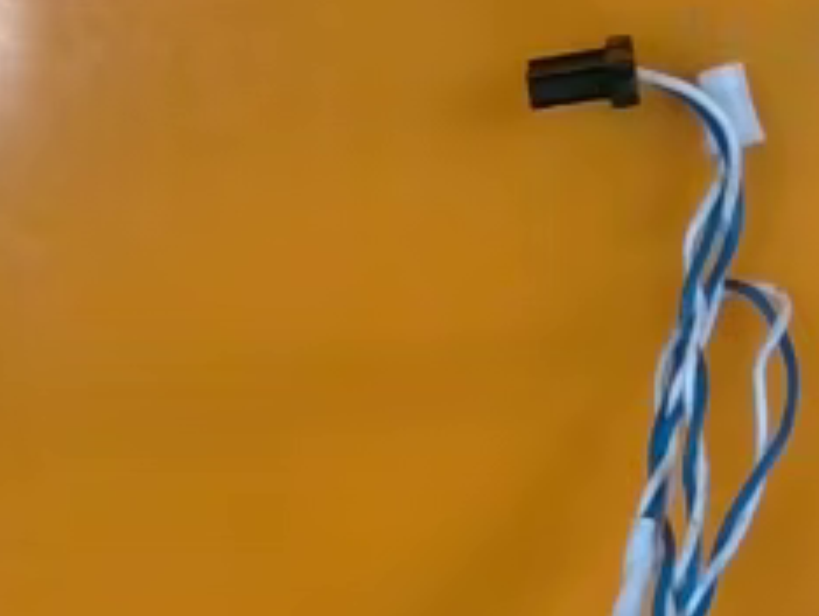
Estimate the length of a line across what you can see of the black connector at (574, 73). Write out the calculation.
True size ≈ 1.1 cm
Opposite edges: (526, 75), (634, 71)
Apparent size = √((634 - 526)² + (75 - 71)²) = 108 px
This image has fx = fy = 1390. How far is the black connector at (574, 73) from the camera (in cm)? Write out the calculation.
Depth = focal length × true size / apparent size = 1390 × 1.1 / 108 = 14.2 cm
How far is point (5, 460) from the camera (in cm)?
15.8
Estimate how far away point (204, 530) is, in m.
0.159
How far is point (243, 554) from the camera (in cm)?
15.9
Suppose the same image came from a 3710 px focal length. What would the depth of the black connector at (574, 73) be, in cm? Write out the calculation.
Depth = focal length × true size / apparent size = 3710 × 1.1 / 108 = 37.8 cm
